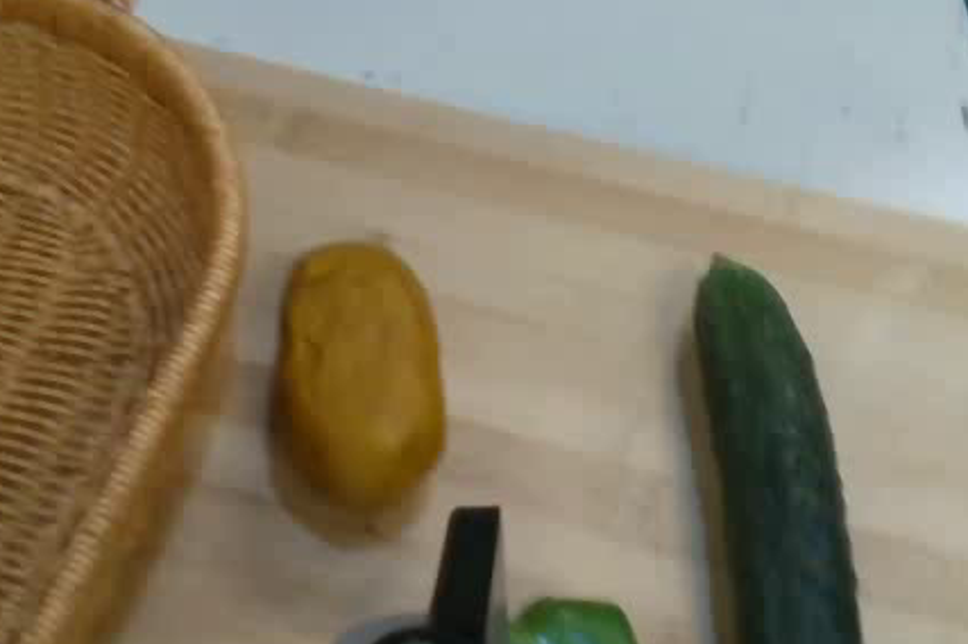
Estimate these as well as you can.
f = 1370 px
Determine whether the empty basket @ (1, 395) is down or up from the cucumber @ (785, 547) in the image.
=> up
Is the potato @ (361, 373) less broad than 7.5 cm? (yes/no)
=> yes
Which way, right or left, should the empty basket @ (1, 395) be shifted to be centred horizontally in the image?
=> right
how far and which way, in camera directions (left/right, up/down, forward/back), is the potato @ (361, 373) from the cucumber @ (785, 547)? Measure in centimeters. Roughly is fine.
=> 13 cm to the left; 5 cm up; 1 cm forward
